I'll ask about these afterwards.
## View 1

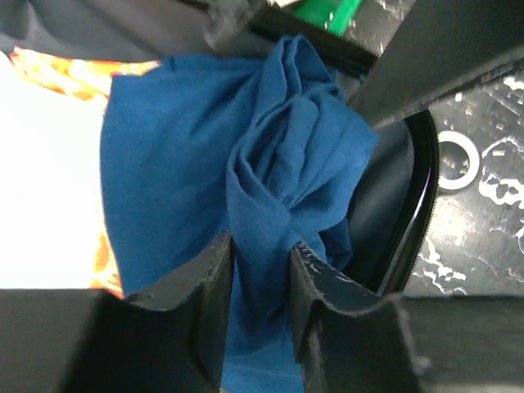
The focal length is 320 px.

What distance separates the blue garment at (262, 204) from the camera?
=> 11.7 cm
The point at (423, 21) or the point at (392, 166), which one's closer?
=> The point at (423, 21)
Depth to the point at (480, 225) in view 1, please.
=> 30.0 cm
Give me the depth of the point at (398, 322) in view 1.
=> 3.3 cm
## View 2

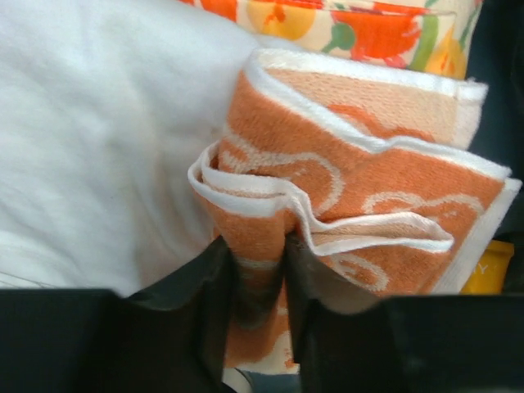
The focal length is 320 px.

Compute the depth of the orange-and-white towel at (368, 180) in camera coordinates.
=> 12.0 cm
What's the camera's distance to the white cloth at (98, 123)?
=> 11.4 cm
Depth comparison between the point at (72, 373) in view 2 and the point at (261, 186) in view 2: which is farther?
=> The point at (261, 186) in view 2
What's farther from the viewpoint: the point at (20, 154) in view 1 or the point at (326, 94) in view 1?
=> The point at (20, 154) in view 1
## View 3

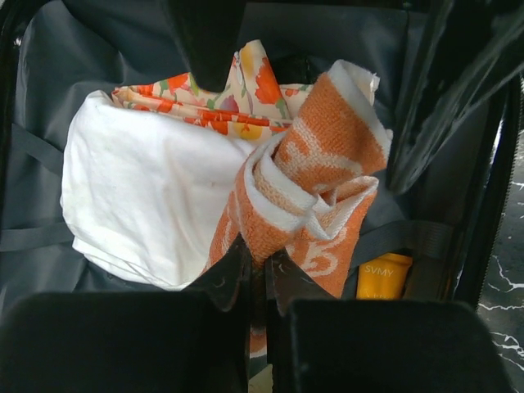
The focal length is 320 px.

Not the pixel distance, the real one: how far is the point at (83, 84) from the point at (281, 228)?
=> 34.5 cm
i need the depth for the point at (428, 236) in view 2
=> 13.2 cm
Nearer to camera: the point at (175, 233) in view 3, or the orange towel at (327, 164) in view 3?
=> The orange towel at (327, 164) in view 3
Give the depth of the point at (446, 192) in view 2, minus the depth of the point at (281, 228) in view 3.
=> 2.1 cm
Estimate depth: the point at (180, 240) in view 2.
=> 14.5 cm
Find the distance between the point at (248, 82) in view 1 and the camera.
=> 20.4 cm
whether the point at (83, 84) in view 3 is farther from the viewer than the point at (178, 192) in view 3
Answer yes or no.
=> Yes
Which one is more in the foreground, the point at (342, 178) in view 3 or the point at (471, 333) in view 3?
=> The point at (471, 333) in view 3
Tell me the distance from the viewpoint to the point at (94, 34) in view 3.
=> 32.0 cm
